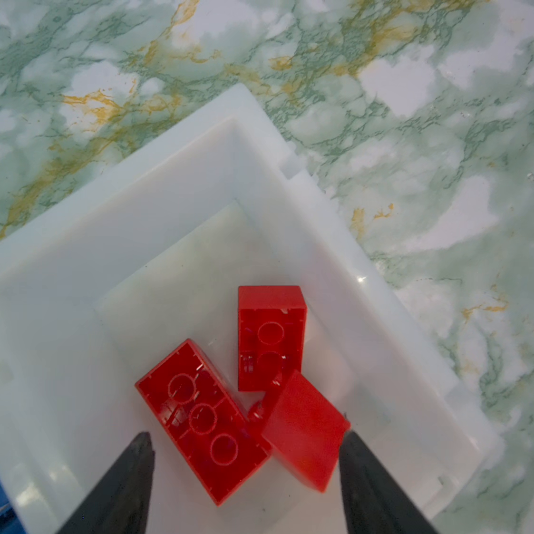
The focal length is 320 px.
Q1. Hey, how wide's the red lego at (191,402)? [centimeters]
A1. 3.3 cm.

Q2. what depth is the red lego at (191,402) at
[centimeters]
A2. 15.0 cm.

